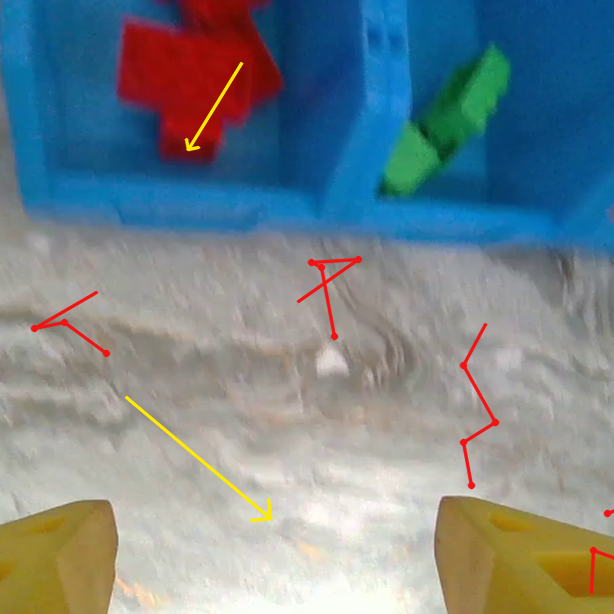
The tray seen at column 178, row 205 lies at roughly twenty-five centimetres from the camera.
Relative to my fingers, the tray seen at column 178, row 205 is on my left.
